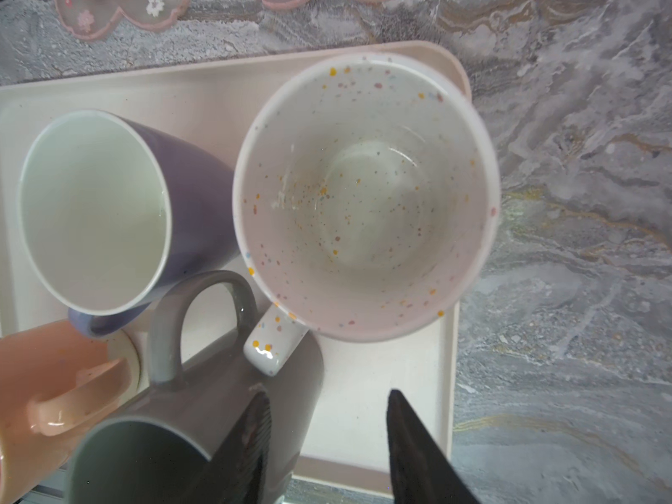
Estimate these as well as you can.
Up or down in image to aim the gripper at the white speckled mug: Up
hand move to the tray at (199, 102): Left 8.8 cm / up 8.2 cm / forward 16.5 cm
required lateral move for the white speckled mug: Right
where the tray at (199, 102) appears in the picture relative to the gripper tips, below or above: Above
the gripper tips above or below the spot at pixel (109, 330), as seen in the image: Below
